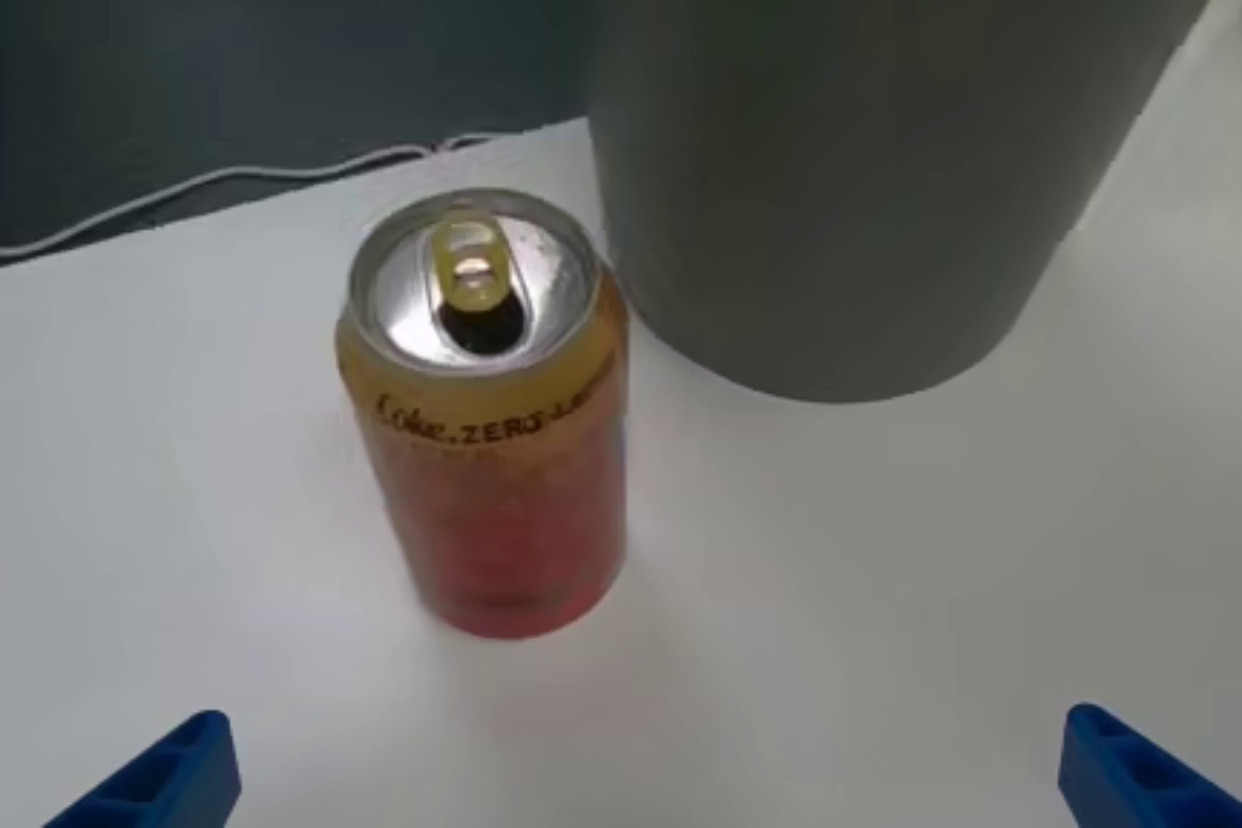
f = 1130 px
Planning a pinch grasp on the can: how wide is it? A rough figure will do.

6 cm wide.

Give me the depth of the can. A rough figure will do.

It's about 24 cm away.

